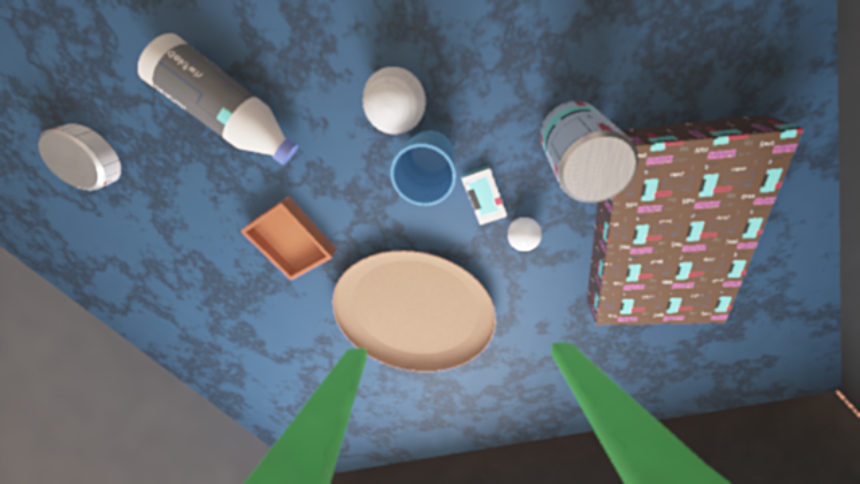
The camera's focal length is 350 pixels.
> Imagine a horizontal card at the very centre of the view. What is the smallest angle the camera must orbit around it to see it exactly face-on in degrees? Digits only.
34
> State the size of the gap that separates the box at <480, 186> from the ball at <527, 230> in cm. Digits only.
1
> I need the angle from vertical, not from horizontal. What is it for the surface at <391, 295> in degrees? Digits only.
90
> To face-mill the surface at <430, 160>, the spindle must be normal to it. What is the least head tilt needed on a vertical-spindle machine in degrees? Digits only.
0
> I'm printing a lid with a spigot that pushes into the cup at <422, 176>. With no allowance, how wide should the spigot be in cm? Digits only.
6
